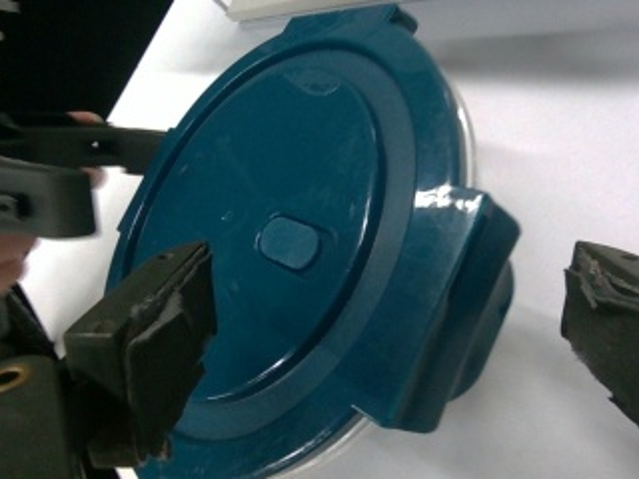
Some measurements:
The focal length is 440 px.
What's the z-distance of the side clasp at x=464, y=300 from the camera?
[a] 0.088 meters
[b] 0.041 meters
[a]
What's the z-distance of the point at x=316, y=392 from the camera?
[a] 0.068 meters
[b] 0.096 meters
[b]
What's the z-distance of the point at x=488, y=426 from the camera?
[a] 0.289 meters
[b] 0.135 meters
[b]
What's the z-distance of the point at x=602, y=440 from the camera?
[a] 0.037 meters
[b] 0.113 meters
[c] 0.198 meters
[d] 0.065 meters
[b]
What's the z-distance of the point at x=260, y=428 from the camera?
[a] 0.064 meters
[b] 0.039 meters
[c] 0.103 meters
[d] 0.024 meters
[c]
